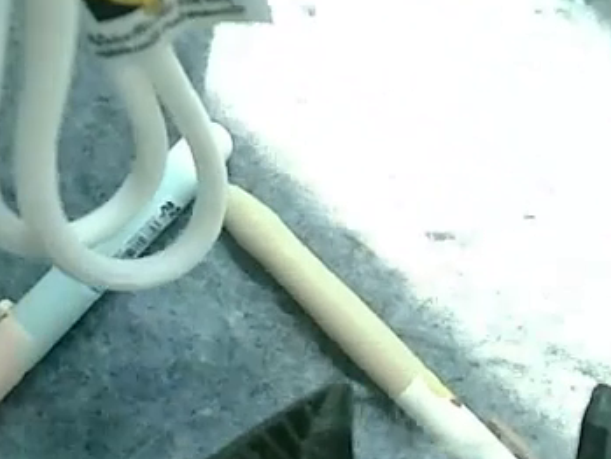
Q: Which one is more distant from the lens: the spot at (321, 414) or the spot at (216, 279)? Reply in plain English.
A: Of the spot at (321, 414) and the spot at (216, 279), the one with the larger depth is the spot at (216, 279).
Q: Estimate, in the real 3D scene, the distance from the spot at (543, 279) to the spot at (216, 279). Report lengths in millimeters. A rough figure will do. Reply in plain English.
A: The direct distance between the spot at (543, 279) and the spot at (216, 279) works out to 79 mm.
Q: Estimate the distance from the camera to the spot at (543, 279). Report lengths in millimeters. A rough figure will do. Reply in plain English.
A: The z-distance from the camera to the spot at (543, 279) is 187 mm.
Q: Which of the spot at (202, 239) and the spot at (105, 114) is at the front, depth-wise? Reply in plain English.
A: When the spot at (202, 239) and the spot at (105, 114) are compared by distance to the camera, the closer is the spot at (202, 239).
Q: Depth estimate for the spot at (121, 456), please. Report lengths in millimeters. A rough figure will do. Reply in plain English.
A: The camera sees the spot at (121, 456) at a depth of 185 mm.
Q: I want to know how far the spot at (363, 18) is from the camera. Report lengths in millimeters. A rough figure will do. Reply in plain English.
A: The spot at (363, 18) appears at a camera distance of 208 mm.
